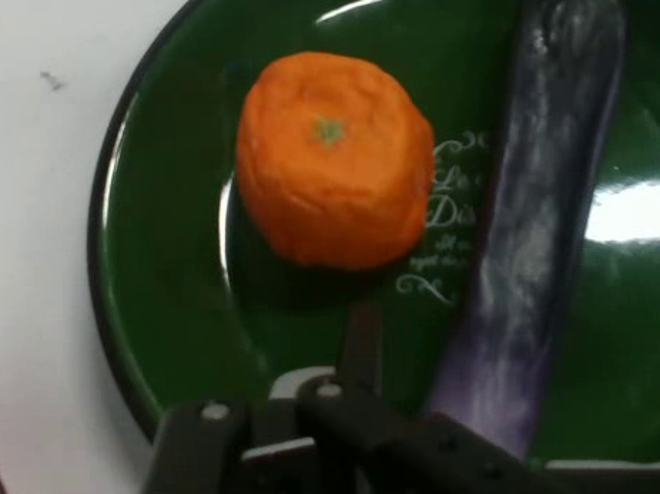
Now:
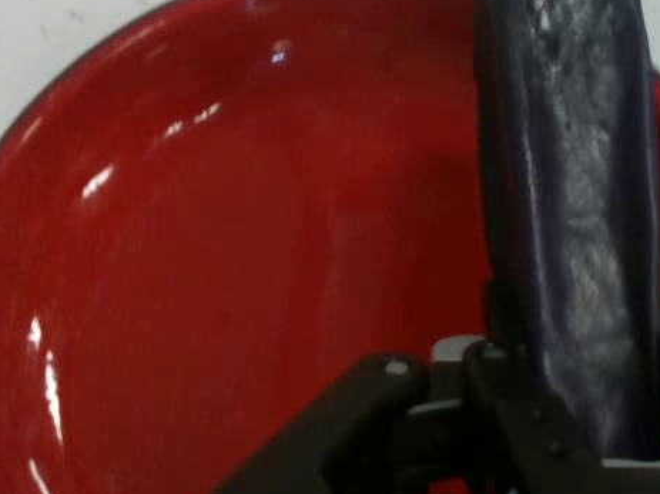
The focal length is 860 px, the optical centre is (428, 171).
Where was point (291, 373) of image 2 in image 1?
out of view
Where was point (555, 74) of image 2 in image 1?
out of view
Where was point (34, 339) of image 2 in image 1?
out of view
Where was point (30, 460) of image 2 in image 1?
out of view
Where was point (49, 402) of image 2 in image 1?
out of view
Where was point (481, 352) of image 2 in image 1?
on the gripper
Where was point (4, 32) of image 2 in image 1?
out of view
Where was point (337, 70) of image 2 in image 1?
out of view
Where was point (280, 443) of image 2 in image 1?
on the gripper
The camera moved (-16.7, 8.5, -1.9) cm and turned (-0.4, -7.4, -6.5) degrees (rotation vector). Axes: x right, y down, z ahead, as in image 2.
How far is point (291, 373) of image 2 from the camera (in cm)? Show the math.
Same point in image 1: out of view, so can't triangulate
Depth by eye ≈ 26.7 cm
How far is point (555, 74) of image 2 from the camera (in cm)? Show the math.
Same point in image 1: out of view, so can't triangulate
Depth by eye ≈ 16.0 cm
